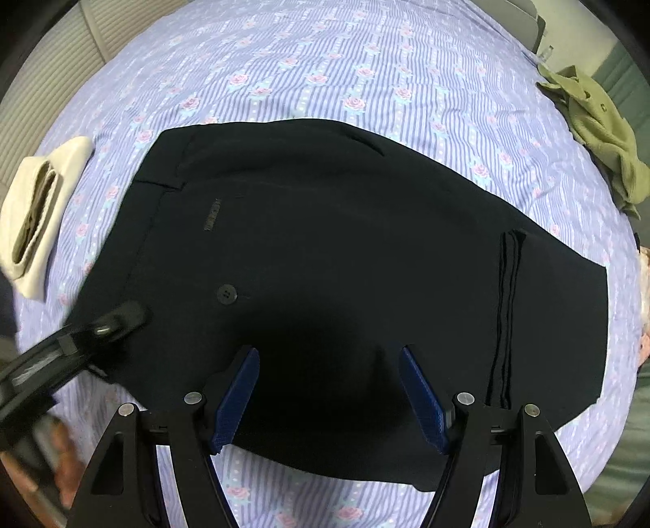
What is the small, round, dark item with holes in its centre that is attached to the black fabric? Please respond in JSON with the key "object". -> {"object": "button"}
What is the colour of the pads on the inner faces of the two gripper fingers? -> Dark blue
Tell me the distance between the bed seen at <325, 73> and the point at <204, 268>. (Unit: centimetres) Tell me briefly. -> Just about 26.8 cm.
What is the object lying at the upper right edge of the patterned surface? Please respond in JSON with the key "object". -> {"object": "crumpled olive green cloth"}
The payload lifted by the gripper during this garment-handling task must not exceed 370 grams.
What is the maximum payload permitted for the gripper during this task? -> 370 grams
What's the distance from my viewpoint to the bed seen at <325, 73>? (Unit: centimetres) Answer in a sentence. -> It's about 23.0 cm away.
